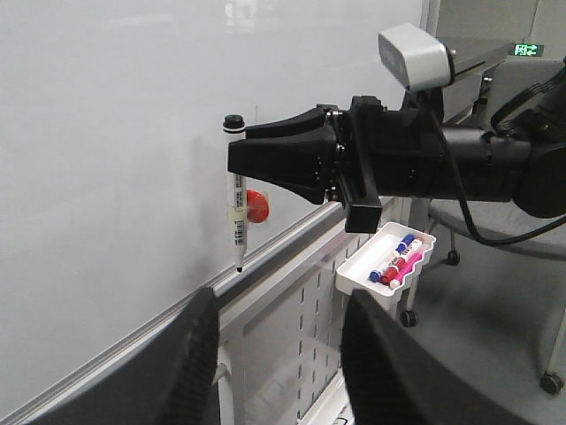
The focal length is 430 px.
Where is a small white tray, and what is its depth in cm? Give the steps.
Position in the image: (352, 274)
Edges: (363, 246), (411, 282)
Apparent size = sqrt((411 - 363)**2 + (282 - 246)**2) = 60 px
Real size ~ 9.5 cm
Distance from the camera = focal length * real size / apparent size = 430 * 9.5 / 60 = 68.1 cm
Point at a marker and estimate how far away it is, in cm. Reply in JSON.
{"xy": [234, 127], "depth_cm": 29.1}
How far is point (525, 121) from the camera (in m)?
0.318
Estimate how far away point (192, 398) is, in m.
0.082
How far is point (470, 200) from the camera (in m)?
0.323
